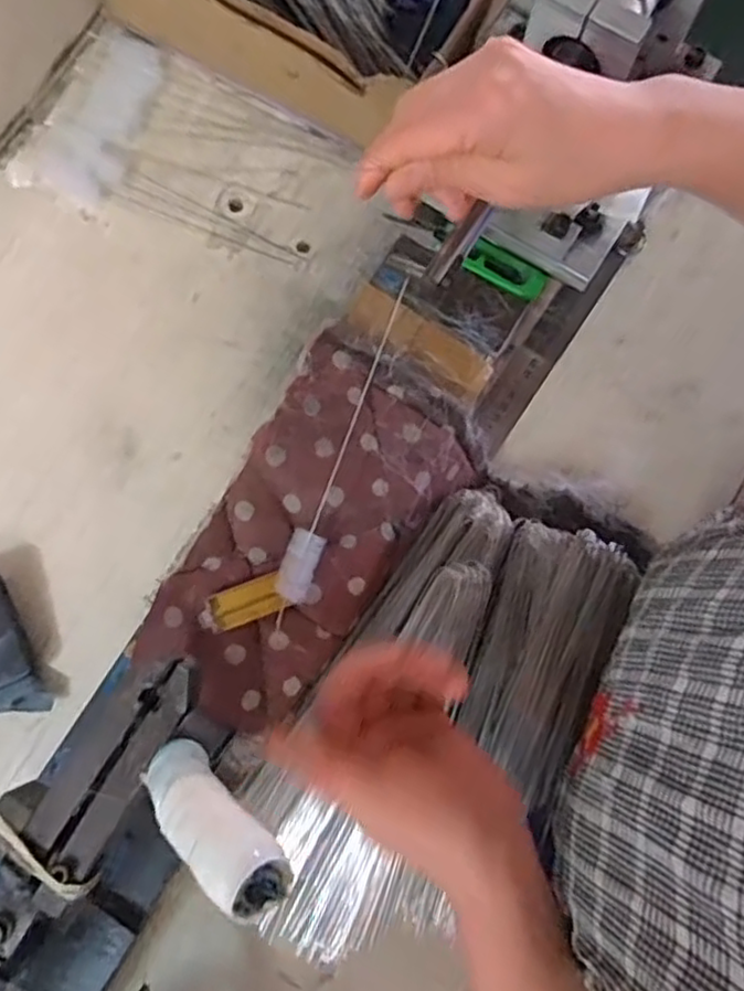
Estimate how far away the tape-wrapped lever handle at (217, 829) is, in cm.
26.6
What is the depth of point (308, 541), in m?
0.441
